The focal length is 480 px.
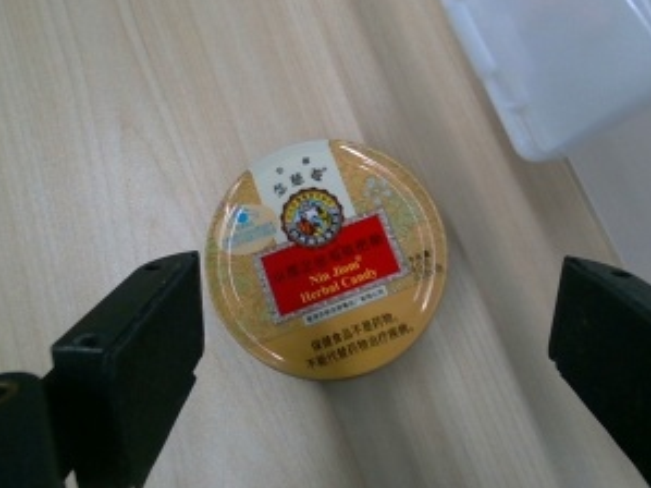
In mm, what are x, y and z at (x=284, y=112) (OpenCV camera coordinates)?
(-15, -47, 171)

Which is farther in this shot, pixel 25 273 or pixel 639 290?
pixel 25 273

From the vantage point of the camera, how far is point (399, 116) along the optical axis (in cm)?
16.8

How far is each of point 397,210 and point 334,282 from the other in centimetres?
2.8

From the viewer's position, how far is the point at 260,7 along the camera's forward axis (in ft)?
0.589

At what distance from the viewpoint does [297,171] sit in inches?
5.55

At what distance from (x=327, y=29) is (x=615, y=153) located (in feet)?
0.366

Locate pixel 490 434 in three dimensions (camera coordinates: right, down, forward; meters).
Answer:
(0.052, 0.059, 0.147)

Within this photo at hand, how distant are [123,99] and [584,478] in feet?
0.660

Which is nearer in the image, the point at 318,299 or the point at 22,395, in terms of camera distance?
the point at 22,395

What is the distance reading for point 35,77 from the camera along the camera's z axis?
0.179 m

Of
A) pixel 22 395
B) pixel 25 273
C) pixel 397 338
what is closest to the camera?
pixel 22 395

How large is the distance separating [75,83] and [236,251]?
0.101 metres

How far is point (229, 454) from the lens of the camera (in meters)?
0.149

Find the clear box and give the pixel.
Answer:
(621, 59)

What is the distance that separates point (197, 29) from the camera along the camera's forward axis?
17.9 centimetres

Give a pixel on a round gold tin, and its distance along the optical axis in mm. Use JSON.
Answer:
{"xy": [327, 260], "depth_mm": 135}

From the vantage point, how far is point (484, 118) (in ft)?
0.545

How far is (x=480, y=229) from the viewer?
159 mm
